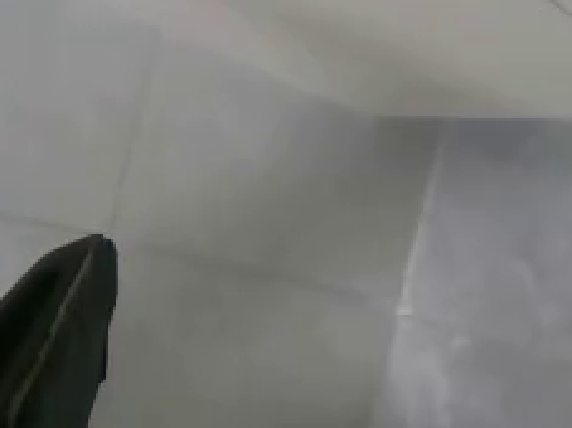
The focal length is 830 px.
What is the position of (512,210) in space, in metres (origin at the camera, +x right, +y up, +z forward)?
(0.272, 0.004, 0.971)

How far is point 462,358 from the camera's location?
38.97 inches

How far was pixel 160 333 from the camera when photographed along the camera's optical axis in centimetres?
92.3

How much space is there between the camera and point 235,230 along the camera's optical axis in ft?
3.127

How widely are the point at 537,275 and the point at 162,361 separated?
438mm

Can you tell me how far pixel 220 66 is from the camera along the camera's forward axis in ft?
2.977

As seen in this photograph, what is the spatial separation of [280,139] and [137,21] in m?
0.205

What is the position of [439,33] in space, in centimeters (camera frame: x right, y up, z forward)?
(11.6, 13.5, 62.5)

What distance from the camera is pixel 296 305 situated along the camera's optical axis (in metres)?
1.010

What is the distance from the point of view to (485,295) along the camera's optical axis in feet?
3.209

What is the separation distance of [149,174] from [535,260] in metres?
0.442

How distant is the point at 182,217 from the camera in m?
0.919

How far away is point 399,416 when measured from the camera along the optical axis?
3.481 ft

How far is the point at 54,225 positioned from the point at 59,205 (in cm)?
2.1

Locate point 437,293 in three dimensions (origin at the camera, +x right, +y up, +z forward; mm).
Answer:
(194, -103, 1044)

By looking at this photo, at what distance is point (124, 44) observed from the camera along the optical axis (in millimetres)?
848

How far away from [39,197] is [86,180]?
0.050m

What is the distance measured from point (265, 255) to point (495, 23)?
0.480 meters
